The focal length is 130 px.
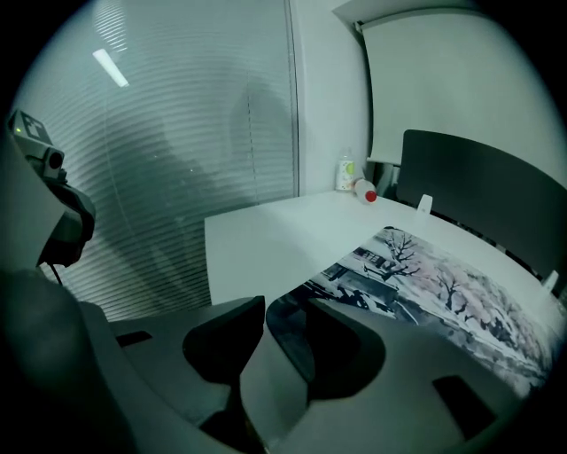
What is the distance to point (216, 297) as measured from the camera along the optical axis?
126 mm

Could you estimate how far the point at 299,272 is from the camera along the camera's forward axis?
156mm

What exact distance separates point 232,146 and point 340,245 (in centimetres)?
37.6

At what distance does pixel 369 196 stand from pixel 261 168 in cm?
33.9

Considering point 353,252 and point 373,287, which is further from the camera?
point 353,252

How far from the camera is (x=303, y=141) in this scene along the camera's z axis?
0.41 metres

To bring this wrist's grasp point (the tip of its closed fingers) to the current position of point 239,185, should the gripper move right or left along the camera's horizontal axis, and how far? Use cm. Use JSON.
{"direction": "left", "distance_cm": 12.5}

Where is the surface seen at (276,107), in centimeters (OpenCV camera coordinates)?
(-1.7, -38.7, 34.1)

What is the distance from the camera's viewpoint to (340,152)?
508 mm

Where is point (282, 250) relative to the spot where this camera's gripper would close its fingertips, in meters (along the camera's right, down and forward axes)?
(0.007, -0.021, 0.090)

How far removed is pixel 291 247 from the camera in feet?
0.66

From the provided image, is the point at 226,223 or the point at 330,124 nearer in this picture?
the point at 226,223

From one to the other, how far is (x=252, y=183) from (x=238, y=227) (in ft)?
0.65

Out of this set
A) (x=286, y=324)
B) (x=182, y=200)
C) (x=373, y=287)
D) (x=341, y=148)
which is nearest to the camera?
(x=286, y=324)

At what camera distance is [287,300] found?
124 millimetres

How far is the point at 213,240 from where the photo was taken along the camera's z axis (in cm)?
22.7

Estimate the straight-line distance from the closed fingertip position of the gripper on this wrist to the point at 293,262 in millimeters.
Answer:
70

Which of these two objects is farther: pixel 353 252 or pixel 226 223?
pixel 226 223

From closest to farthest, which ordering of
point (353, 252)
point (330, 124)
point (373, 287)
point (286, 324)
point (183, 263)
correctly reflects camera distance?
point (286, 324)
point (373, 287)
point (353, 252)
point (183, 263)
point (330, 124)

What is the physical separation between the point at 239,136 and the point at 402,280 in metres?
0.47

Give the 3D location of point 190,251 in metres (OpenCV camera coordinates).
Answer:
(-0.296, 0.073, 0.383)

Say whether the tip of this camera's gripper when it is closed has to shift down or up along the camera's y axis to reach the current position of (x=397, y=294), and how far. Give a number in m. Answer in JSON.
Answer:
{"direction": "down", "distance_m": 0.019}

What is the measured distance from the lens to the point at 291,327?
0.326 feet

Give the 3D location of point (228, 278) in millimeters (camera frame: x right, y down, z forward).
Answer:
(-65, 60, 150)

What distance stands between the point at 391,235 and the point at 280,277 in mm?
221

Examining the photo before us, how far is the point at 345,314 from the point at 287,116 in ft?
1.71

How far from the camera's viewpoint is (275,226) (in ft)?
0.88
